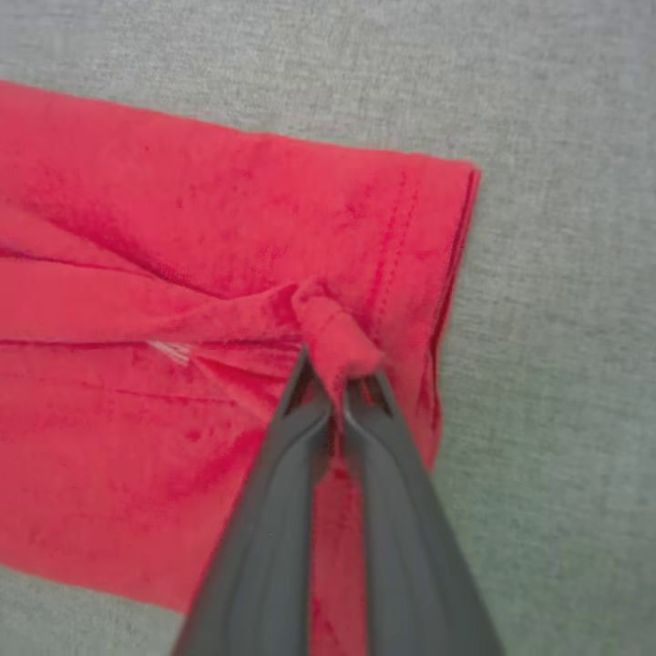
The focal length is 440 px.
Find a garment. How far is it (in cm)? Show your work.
Pixel: (57, 265)
Endpoints: (38, 574), (121, 107)
Size in the image = sqrt((121 - 38)^2 + (574 - 107)^2) = 474 px
True size ≈ 13.6 cm
Depth = focal length * true size / size in the image = 440 * 13.6 / 474 = 12.6 cm
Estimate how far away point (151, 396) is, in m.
0.123
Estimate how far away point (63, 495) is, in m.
0.123
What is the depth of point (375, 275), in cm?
11.3
